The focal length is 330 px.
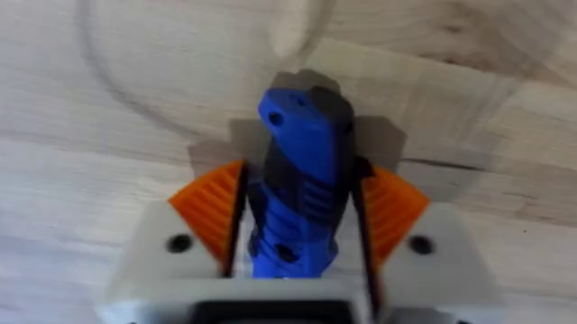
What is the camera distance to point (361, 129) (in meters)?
0.181

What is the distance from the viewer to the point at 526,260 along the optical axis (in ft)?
0.831

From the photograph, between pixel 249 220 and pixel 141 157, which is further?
pixel 249 220

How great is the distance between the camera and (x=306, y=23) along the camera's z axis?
14.7cm

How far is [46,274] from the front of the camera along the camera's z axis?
268 millimetres

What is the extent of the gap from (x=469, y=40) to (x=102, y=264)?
289 millimetres

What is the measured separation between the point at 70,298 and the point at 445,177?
32.2cm

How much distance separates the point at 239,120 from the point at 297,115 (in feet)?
0.123

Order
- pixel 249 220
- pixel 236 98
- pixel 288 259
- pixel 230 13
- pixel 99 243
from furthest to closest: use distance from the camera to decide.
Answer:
pixel 99 243
pixel 249 220
pixel 288 259
pixel 236 98
pixel 230 13

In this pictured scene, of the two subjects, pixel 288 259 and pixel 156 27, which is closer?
pixel 156 27

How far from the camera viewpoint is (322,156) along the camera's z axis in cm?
16.5

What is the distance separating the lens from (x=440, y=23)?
0.146 metres

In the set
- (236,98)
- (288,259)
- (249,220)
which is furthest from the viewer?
(249,220)

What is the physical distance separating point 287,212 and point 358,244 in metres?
0.087

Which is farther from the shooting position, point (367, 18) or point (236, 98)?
point (236, 98)

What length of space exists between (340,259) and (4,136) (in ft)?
0.750

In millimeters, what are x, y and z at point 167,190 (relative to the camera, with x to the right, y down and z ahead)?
(-80, 21, 210)

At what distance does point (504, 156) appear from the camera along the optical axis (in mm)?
191

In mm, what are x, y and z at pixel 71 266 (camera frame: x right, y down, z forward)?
(-175, 87, 261)

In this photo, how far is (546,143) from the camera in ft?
0.609

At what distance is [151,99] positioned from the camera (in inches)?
6.71

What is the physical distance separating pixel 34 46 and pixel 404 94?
179 millimetres

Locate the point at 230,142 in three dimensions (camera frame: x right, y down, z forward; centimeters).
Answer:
(-3.5, -0.8, 18.7)
